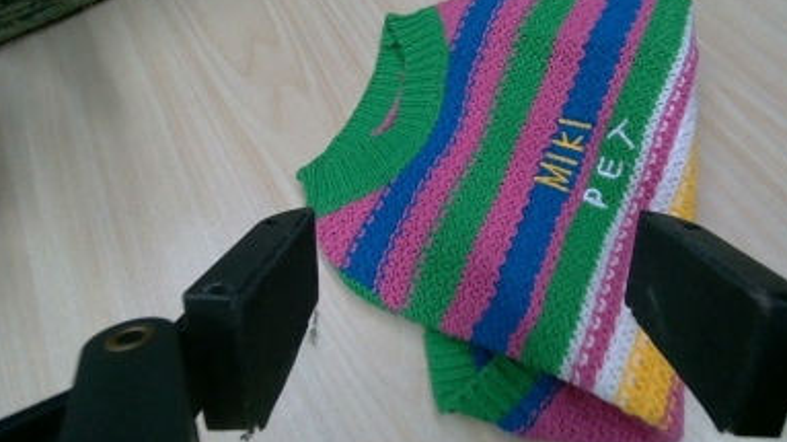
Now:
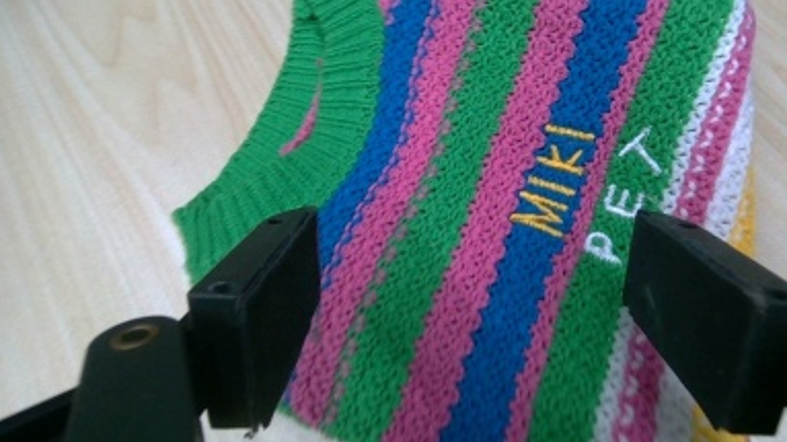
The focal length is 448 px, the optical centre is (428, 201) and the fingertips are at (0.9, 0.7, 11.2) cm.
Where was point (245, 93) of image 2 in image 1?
[343, 95]
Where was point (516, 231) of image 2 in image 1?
[537, 188]
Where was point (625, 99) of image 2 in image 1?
[612, 101]
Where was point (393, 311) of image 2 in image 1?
[452, 235]
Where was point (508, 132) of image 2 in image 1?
[533, 123]
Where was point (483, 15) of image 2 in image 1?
[518, 46]
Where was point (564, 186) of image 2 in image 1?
[570, 158]
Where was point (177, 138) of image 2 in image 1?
[294, 125]
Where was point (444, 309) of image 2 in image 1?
[486, 236]
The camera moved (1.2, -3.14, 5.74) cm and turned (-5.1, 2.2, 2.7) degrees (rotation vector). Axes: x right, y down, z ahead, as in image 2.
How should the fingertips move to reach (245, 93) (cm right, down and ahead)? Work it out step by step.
Match in image 1: (343, 95)
Lens distortion: small
With the camera's turn undone = (343, 95) rotated by (5.1, -2.2, -2.7) degrees = (317, 56)
Shift in x = 317 - 245 = 72 px
Pixels from centre = 317 - 428 = -111 px
Depth = (focal length * move right - pixels from centre * move ahead) / shift = (448 * 1.2 - (-111) * 5.74) / 72 = (537.6 - (-637.14)) / 72 = 1174.74 / 72 = 16.3 cm
Right of the camera = (x - centre x) * depth / focal length = (245 - 428) * 16.3 / 448 = -6.7 cm
Down from the camera = (y - centre y) * depth / focal length = (93 - 201) * 16.3 / 448 = -3.9 cm
From the fingertips = (right, down, depth) - fingertips = (-6.7, -3.9, 16.3) - (0.9, 0.7, 11.2) = (-7.6, -4.6, 5.1) cm
Between the fingers? no
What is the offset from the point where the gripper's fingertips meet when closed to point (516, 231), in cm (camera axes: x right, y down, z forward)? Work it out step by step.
Match in image 1: (537, 188)
Lens distortion: small
With the camera's turn undone = (537, 188) rotated by (5.1, -2.2, -2.7) degrees = (518, 143)
Shift in y = 143 - 231 = -88 px
Pixels from centre = 143 - 201 = -58 px
Depth = (focal length * move down - pixels from centre * move ahead) / shift = (448 * (-3.14) - (-58) * 5.74) / (-88) = (-1406.72 - (-332.92)) / (-88) = -1073.8 / (-88) = 12.2 cm
Right of the camera = (x - centre x) * depth / focal length = (516 - 428) * 12.2 / 448 = 2.4 cm
Down from the camera = (y - centre y) * depth / focal length = (231 - 201) * 12.2 / 448 = 0.8 cm
From the fingertips = (right, down, depth) - fingertips = (2.4, 0.8, 12.2) - (0.9, 0.7, 11.2) = (1.5, 0.1, 1.0) cm
Between the fingers? maybe
